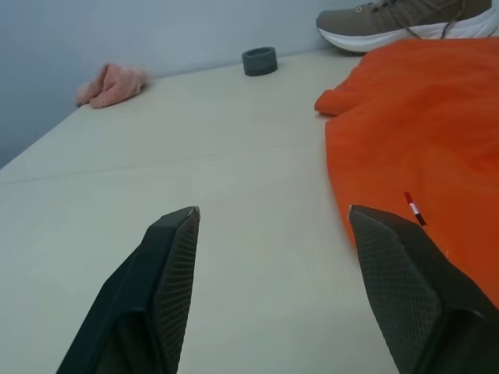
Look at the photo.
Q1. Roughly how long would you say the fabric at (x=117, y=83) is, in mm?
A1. 145 mm

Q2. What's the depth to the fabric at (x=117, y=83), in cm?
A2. 58.4 cm

